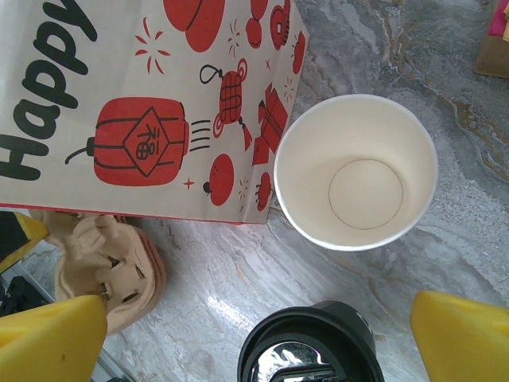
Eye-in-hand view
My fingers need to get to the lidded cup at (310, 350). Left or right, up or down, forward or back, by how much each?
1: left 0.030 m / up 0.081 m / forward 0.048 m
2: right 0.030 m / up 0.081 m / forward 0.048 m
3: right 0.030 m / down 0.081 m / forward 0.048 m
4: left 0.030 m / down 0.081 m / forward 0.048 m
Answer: 3
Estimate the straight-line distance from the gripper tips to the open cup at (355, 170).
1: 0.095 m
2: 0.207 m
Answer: 2
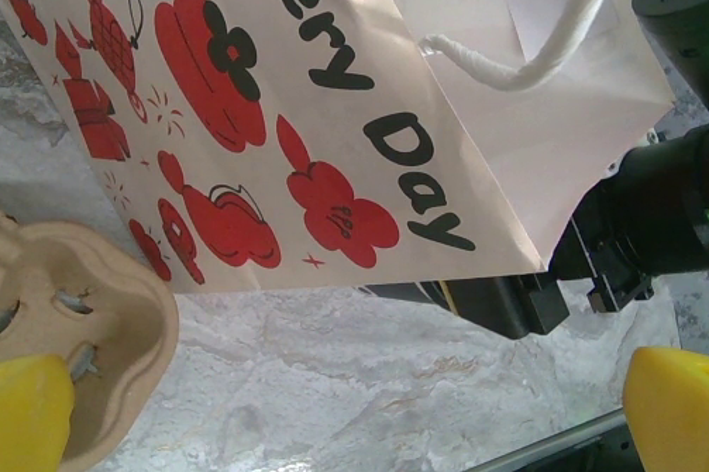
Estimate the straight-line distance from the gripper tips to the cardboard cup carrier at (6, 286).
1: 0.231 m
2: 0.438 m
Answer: 1
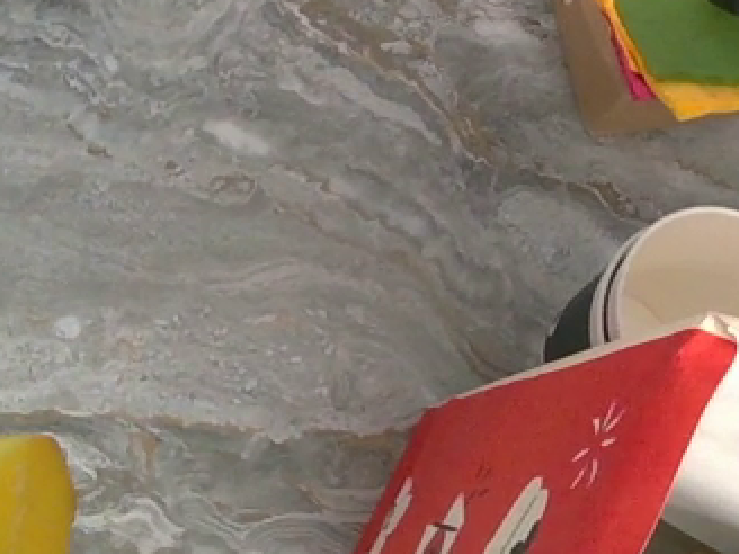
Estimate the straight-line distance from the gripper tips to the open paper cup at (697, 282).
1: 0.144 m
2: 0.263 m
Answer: 2
